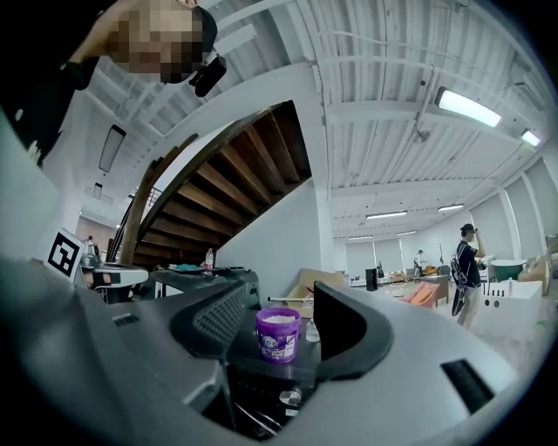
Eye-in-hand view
<question>Please tell me whether the surface at 245,103 or the surface at 310,302 is farther from the camera. Answer in a sentence.</question>
<answer>Of the surface at 245,103 and the surface at 310,302, the one with the larger depth is the surface at 310,302.</answer>
<question>Who is nearer to the camera, the surface at 370,199 or the surface at 260,335? Answer in a sentence.</question>
<answer>Comparing the surface at 370,199 and the surface at 260,335, the smaller distance from the camera belongs to the surface at 260,335.</answer>
<question>Estimate depth: the surface at 378,125. Answer in a sentence.</question>
<answer>Measured from the camera, the surface at 378,125 is 112.7 cm away.</answer>
<question>The surface at 293,136 vs the surface at 282,249, which is nearer the lens? Answer in a sentence.</question>
<answer>The nearer to the camera, of the surface at 293,136 and the surface at 282,249, is the surface at 293,136.</answer>
<question>Taking depth into account, what's the distance between the surface at 245,103 and the surface at 282,249? Answer in a sentence.</question>
<answer>Between the surface at 245,103 and the surface at 282,249, the distance is 172.6 cm.</answer>
<question>Estimate the real-world distance between the surface at 310,302 and the surface at 370,199. Answer in a sentence.</question>
<answer>The distance from the surface at 310,302 to the surface at 370,199 is 283.6 cm.</answer>
<question>How far does the surface at 260,335 sit from the surface at 293,136? Answer in a sentence.</question>
<answer>The vector from the surface at 293,136 to the surface at 260,335 has a length of 166.5 cm.</answer>
